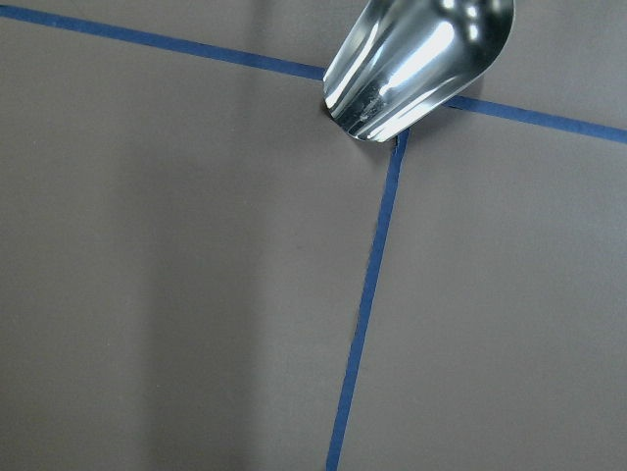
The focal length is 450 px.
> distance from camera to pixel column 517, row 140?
about 0.363 m
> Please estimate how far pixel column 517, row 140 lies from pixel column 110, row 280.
about 0.349 m
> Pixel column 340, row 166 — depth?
about 0.365 m
